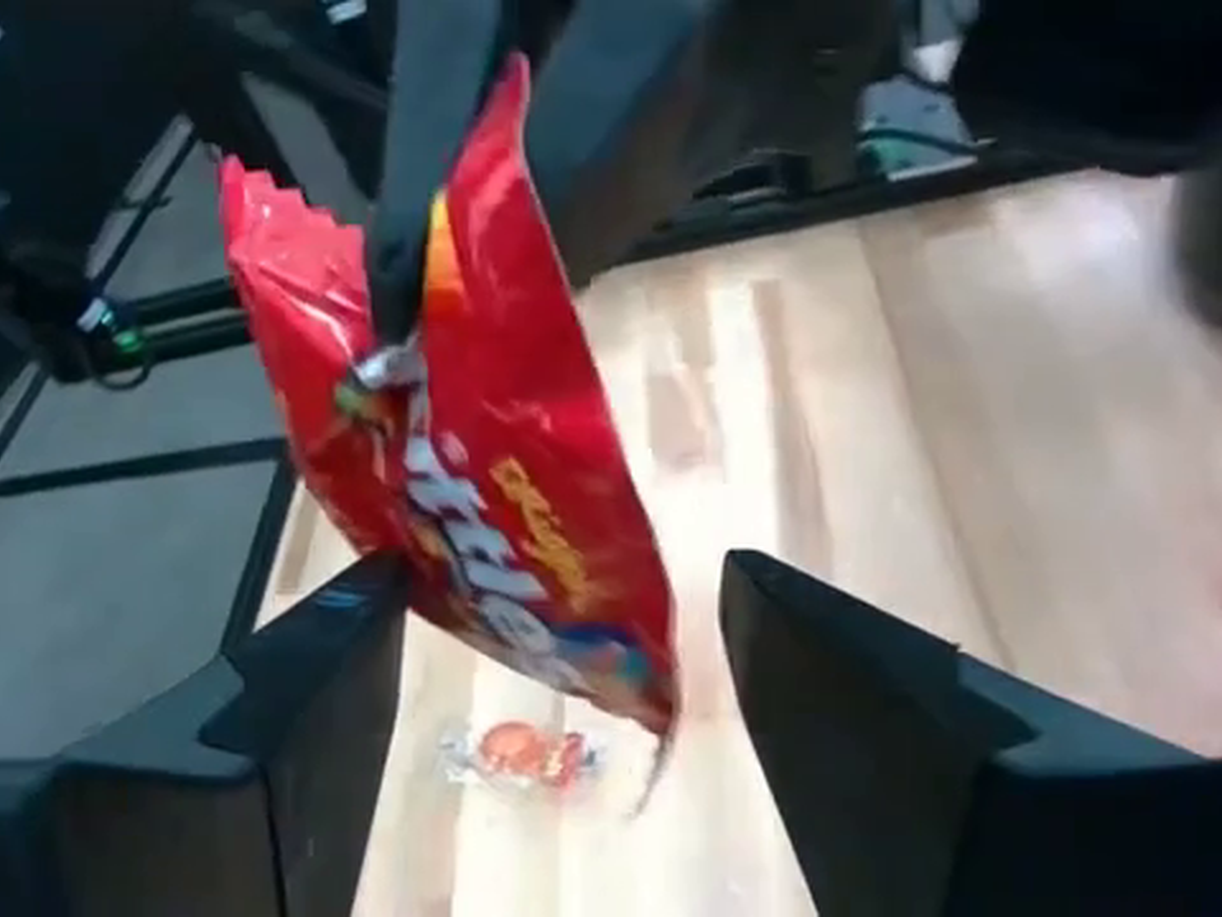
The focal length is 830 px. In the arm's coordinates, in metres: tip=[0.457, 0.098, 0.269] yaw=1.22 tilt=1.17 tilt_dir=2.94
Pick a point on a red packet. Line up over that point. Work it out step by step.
Red packet: at (462, 449)
Where the gripper would land: (585, 593)
Gap right in the picture ≈ -0.005 m
Gap up in the picture ≈ -0.005 m, after correcting for the viewing angle (in raw pixels, the point is above the landing spot)
Picture right, in the arm's axes = (cos(yaw), sin(yaw)) = (cos(1.22), sin(1.22)) = (0.344, 0.939)
Picture up, in the arm's axes = (-sin(yaw), cos(yaw)) = (-0.939, 0.344)
Move = gap right × picture right + gap up × picture up = -0.005 × (0.344, 0.939) + (-0.005) × (-0.939, 0.344) = (0.003, -0.006) m
Target = tip + move = (0.457, 0.098) + (0.003, -0.006) = (0.460, 0.092) m
Length of the move = √(0.003² + (-0.006)²) = 0.007 m
Lined up before moving (within 0.02 m)? 0.007 < 0.02, so yes
